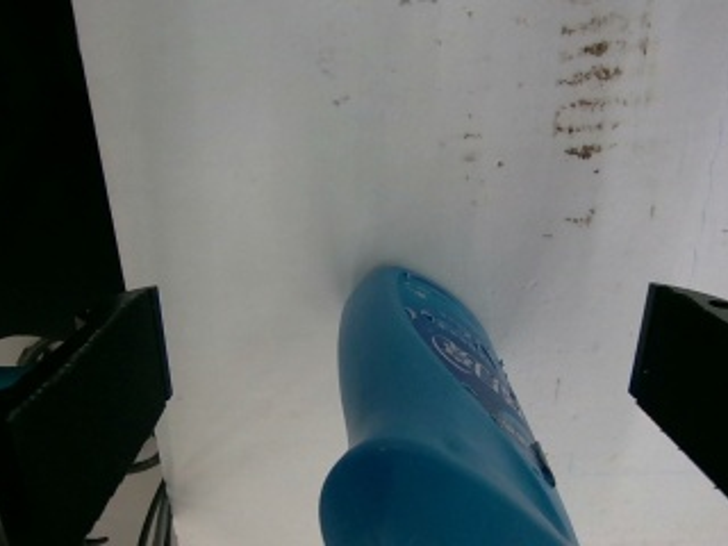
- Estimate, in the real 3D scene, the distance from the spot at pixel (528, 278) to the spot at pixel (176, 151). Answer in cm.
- 19.2 cm
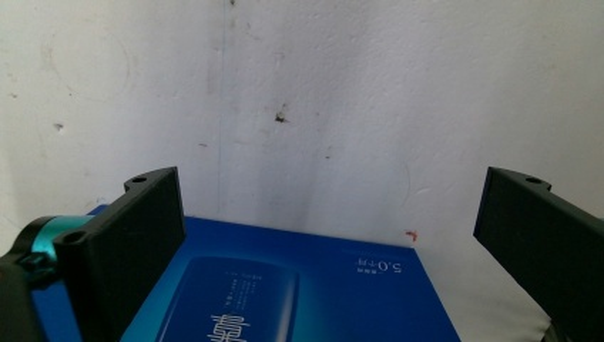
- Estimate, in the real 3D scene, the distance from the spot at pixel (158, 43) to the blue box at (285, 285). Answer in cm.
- 16.8 cm
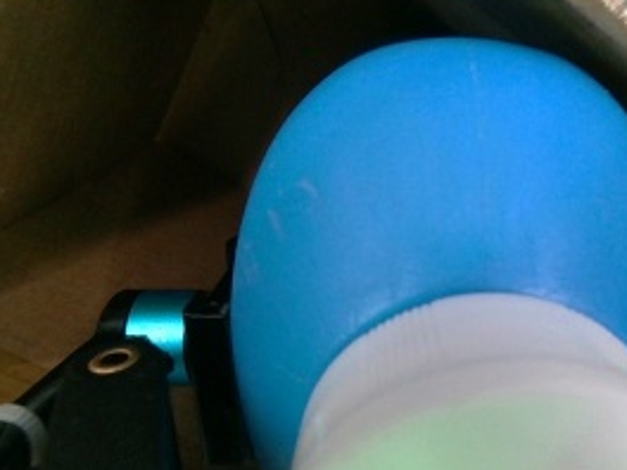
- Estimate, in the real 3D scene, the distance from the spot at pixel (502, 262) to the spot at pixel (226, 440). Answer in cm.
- 6.6 cm
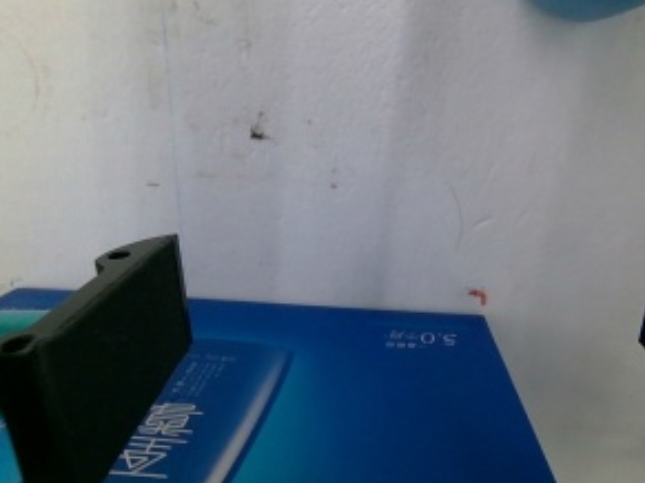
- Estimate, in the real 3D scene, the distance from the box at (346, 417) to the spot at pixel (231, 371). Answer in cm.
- 5.1 cm
